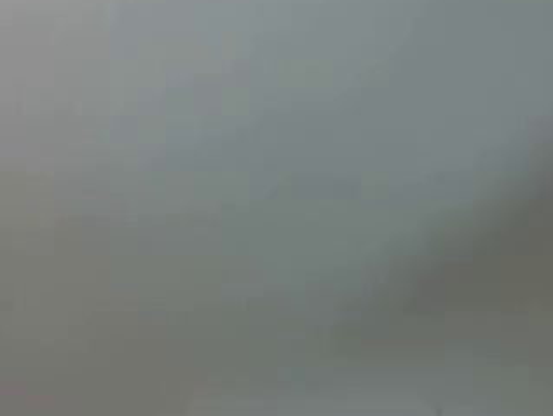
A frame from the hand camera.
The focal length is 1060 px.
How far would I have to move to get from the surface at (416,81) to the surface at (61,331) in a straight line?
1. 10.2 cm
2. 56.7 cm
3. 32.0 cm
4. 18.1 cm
1.
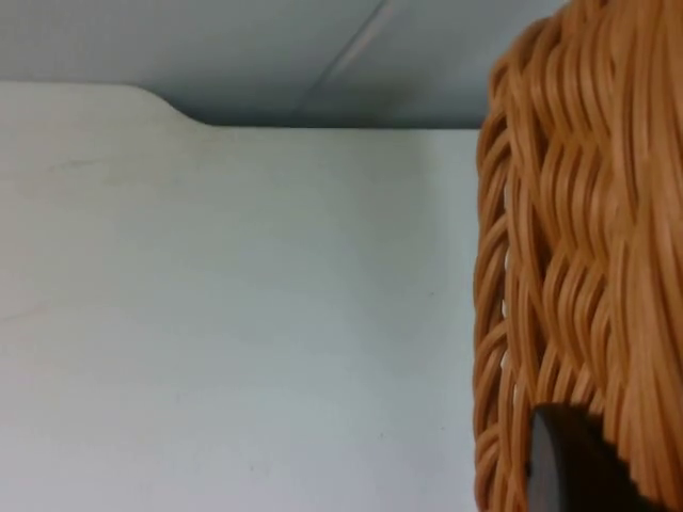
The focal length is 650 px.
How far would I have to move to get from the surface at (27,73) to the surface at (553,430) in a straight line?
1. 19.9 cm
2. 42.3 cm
2.
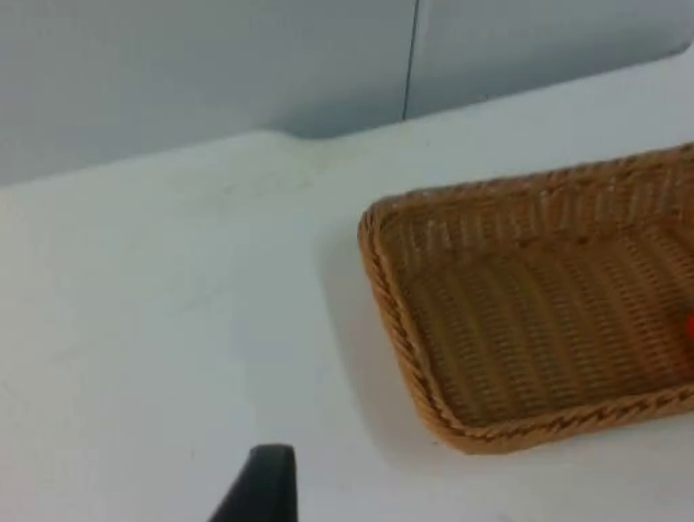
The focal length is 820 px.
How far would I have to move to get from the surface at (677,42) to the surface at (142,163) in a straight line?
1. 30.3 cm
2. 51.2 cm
2.
